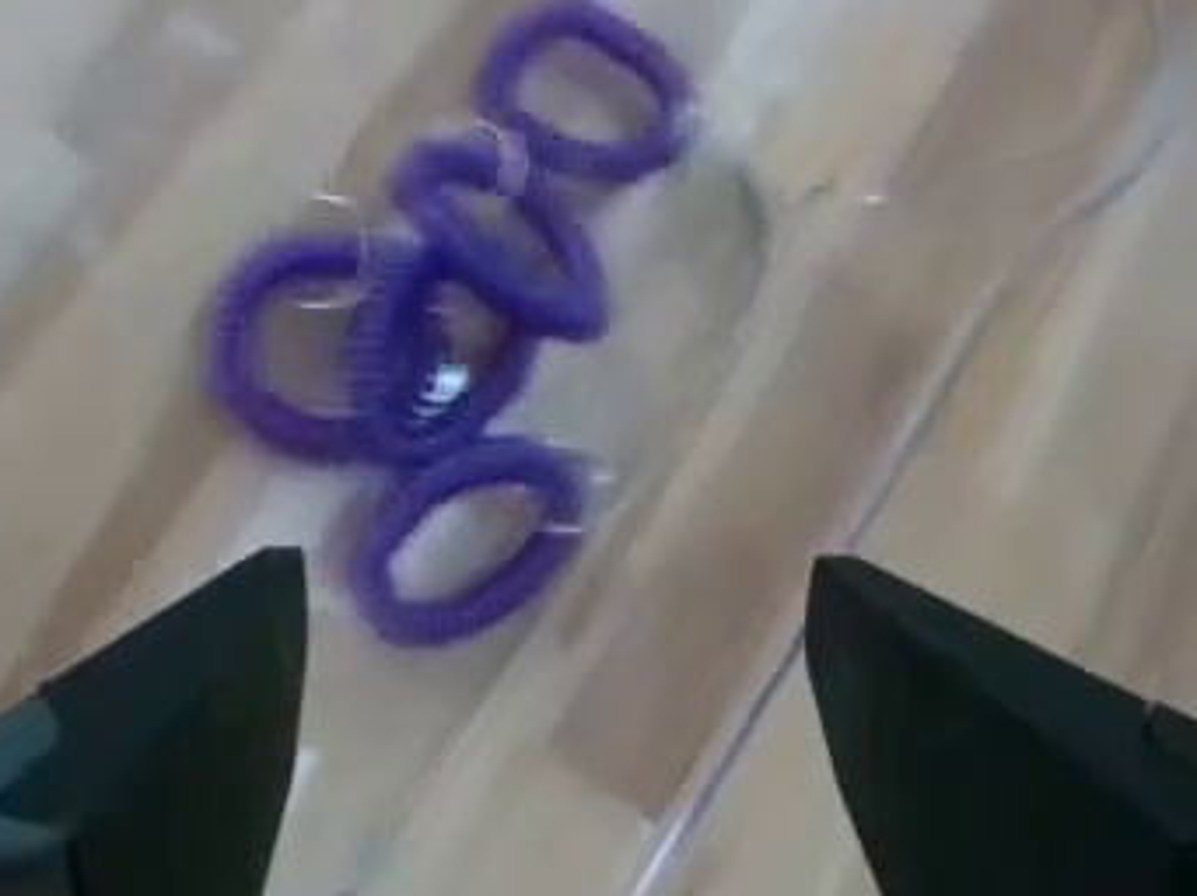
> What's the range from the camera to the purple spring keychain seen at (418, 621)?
9.9in from the camera.
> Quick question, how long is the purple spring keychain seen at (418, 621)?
It's 2.2in long.
